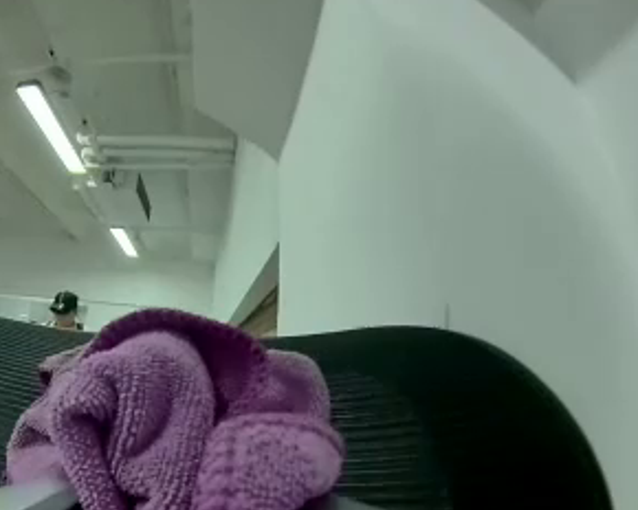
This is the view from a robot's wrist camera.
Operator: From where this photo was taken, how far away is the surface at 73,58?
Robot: 189.2 centimeters
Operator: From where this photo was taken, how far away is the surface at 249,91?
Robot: 56.0 centimeters
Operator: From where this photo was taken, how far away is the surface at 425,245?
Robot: 22.5 centimeters
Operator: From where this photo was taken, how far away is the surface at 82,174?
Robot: 264.3 centimeters
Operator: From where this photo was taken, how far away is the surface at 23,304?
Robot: 339.8 centimeters
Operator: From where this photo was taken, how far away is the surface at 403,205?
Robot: 25.2 centimeters
